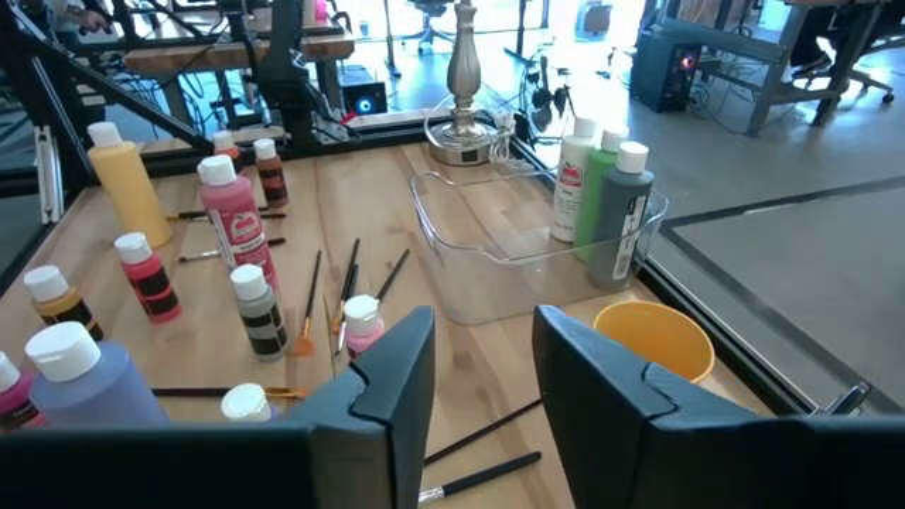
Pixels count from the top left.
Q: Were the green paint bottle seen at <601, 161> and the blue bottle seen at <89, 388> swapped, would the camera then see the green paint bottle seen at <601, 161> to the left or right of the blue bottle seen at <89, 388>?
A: Left
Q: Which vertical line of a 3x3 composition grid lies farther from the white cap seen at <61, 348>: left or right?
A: Right
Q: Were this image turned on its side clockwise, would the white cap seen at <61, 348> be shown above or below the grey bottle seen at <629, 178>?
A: Above
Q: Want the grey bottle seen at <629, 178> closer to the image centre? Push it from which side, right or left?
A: Right
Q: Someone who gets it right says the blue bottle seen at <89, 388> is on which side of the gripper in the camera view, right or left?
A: Left
